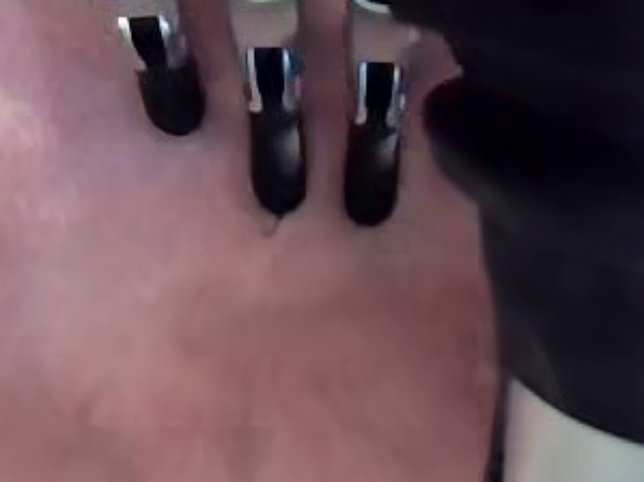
Prompt: Kindly provide the distance between the spot at column 530, row 52 and the spot at column 270, row 239. [m] Roughly is fine. Leave out the unit.
Response: 0.13

Prompt: Guess how far the spot at column 270, row 239 is from the lens. [m] Roughly is fine. Leave out the unit.
Response: 0.18

Prompt: distance from camera to the spot at column 291, row 188? [m] Roughly is fine. Leave out the unit.
Response: 0.17

Prompt: Tell me which of the spot at column 395, row 291 and the spot at column 477, row 162 sits nearer to the lens.
Response: spot at column 477, row 162

Prompt: Going by depth from the camera, is the spot at column 530, row 52 the nearer one relative to the spot at column 496, row 270? Write 1 for yes and 0 for no.
Response: 1

Prompt: What depth does the camera see the spot at column 591, row 267 at? [m] Roughly is fine. Leave out the unit.
Response: 0.07

Prompt: Estimate the distance that separates the spot at column 496, row 270 and the spot at column 291, row 188. [m] Roughly is fine. Leave out the unit.
Response: 0.09

